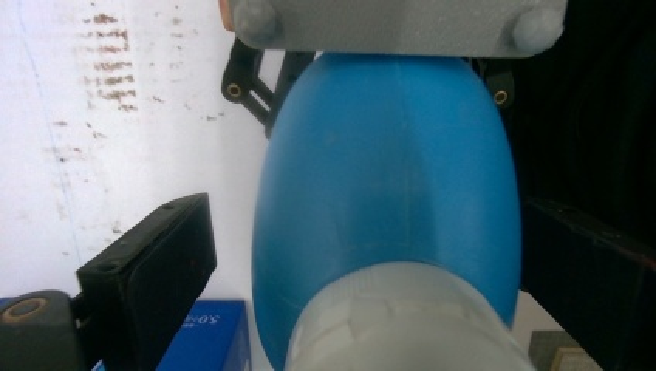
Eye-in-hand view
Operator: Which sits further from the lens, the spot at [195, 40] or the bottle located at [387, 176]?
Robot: The spot at [195, 40].
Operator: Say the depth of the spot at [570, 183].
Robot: The camera is 0.380 m from the spot at [570, 183].
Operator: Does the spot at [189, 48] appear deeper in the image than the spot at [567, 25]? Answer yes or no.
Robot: no
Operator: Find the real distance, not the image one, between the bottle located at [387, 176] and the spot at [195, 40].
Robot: 0.266 m or so.
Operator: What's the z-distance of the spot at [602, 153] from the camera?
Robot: That's 0.344 m.
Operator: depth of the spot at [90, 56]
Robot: It's 0.270 m away.
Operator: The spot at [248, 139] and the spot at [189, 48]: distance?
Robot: Looks like 0.087 m.
